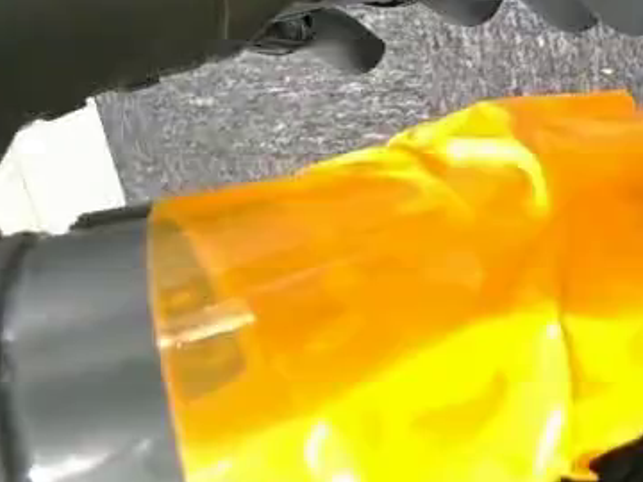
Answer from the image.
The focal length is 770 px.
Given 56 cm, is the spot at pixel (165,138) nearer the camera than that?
no
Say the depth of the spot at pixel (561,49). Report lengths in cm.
53.4 cm
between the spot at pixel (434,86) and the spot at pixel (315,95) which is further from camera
the spot at pixel (315,95)
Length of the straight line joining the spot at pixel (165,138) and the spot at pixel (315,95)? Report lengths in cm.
22.9 cm
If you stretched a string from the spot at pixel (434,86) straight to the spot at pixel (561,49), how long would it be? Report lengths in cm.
11.9 cm
